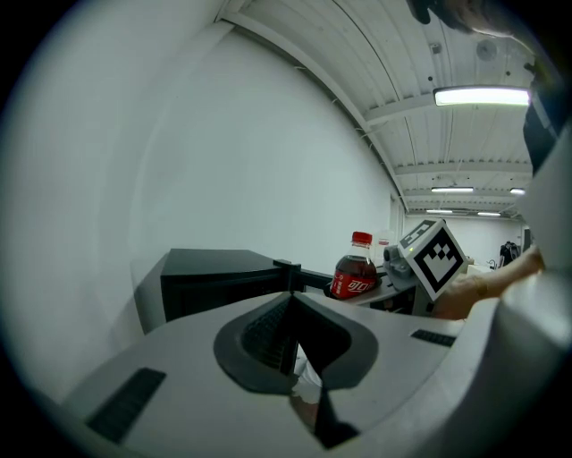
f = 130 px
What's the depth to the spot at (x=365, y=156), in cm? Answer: 177.7
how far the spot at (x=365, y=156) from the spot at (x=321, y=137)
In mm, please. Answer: 1130
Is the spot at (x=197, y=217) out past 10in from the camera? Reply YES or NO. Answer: YES.
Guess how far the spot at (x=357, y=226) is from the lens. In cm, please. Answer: 161.8
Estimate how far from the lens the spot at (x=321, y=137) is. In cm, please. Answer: 110.5
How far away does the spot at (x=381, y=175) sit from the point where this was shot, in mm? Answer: 2324
